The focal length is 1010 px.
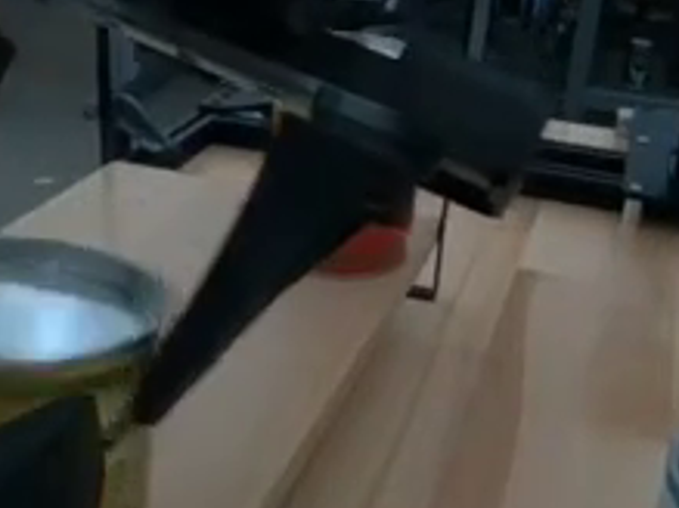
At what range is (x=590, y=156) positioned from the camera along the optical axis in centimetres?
71.9

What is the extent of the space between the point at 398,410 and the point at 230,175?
0.288 metres

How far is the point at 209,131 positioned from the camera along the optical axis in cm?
72.8

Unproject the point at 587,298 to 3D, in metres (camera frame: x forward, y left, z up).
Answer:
(0.559, -0.140, -0.025)

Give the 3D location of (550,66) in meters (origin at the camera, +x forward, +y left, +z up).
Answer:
(3.324, -0.704, 0.621)

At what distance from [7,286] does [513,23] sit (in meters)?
3.365

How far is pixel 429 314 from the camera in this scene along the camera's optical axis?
53.2cm

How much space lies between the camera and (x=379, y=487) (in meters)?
0.400

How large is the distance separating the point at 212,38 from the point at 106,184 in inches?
13.77

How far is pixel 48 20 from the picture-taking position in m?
4.254

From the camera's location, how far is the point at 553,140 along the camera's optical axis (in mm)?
761

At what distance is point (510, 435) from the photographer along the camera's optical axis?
0.438m

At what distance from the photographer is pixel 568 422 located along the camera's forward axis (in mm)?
447

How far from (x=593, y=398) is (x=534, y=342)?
55 millimetres

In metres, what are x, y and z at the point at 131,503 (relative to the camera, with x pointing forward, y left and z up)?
(0.233, 0.048, -0.058)

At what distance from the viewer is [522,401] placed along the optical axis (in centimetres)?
46.1
